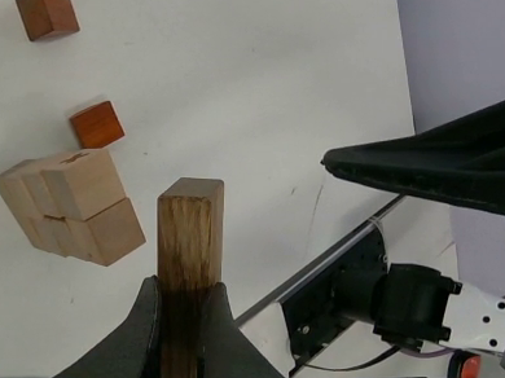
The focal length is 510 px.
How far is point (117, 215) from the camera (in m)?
0.29
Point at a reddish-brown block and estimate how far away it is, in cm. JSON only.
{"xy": [45, 7], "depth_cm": 32.7}
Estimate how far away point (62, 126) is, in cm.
38.5
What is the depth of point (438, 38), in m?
0.68
